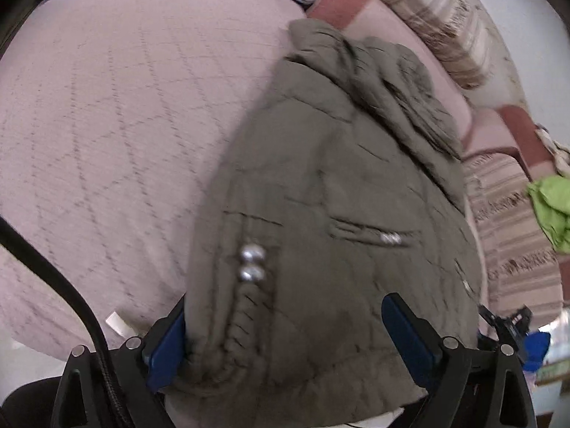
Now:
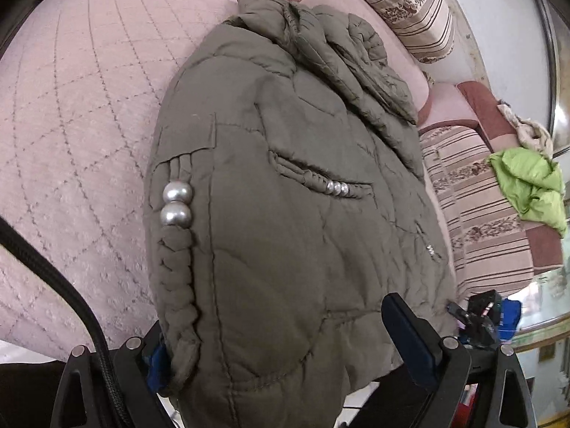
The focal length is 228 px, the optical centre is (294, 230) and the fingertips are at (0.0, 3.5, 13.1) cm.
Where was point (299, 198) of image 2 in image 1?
[357, 256]
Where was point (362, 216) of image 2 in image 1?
[410, 263]
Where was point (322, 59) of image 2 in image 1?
[378, 102]
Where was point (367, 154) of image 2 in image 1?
[417, 196]
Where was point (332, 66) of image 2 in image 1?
[387, 109]
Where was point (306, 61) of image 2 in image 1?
[363, 103]
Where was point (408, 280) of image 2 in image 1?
[445, 319]
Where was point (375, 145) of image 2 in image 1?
[423, 185]
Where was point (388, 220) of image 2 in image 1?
[432, 263]
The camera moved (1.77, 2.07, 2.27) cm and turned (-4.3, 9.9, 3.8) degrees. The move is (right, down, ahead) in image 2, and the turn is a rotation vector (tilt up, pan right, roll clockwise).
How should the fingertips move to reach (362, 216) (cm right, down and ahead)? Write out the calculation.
Same point in image 1: (410, 263)
Lens distortion: too large to triangulate
Depth: about 18.3 cm
Right of the camera = (x - centre x) * depth / focal length = (362 - 294) * 18.3 / 228 = 5.5 cm
Down from the camera = (y - centre y) * depth / focal length = (216 - 230) * 18.3 / 228 = -1.1 cm
From the fingertips = (right, down, depth) - fingertips = (5.5, -1.1, 18.3) - (0.0, 3.5, 13.1) = (5.5, -4.6, 5.2) cm
Is that point where the fingertips would close? no
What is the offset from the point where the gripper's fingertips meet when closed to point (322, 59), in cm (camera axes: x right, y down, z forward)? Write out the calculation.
Same point in image 1: (378, 102)
Lens distortion: too large to triangulate
Depth: about 20.9 cm
Right of the camera: about 3.3 cm
Down from the camera: about -19.9 cm
From the fingertips = (right, down, depth) - fingertips = (3.3, -19.9, 20.9) - (0.0, 3.5, 13.1) = (3.3, -23.4, 7.8) cm
Is that point where the fingertips would close? no
